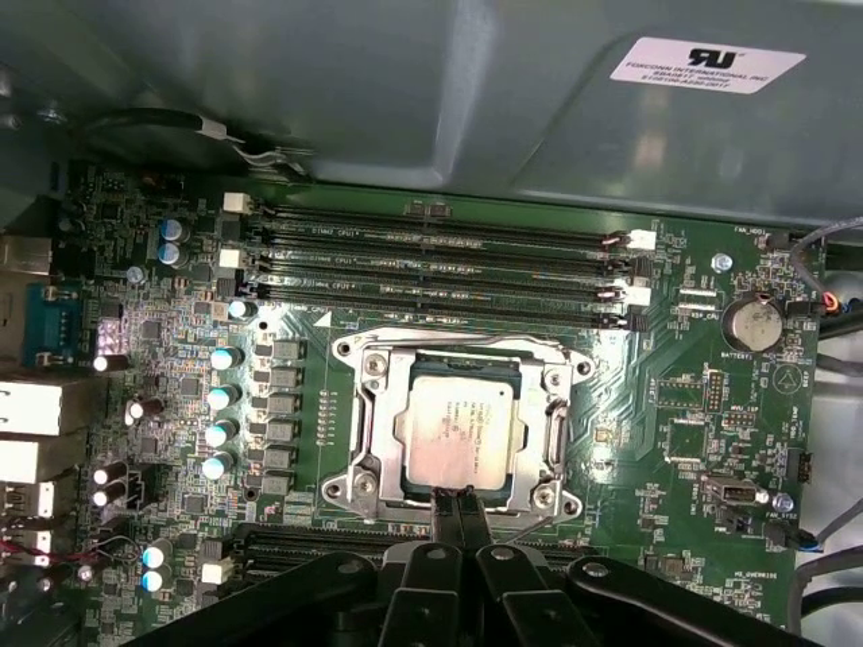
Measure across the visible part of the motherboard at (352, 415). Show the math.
True size: about 28.2 cm
Endpoints: (106, 405), (805, 436)
Apparent size = sqrt((805 - 106)^2 + (436 - 405)^2) = 700 px
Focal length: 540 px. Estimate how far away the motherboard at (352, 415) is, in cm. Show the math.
Distance from the camera = focal length * true size / apparent size = 540 * 28.2 / 700 = 21.8 cm
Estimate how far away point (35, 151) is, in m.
0.156
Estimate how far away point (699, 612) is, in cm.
8.9
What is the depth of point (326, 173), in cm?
20.7
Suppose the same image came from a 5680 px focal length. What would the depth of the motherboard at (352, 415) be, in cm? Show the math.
Distance from the camera = focal length * true size / apparent size = 5680 * 28.2 / 700 = 228.8 cm
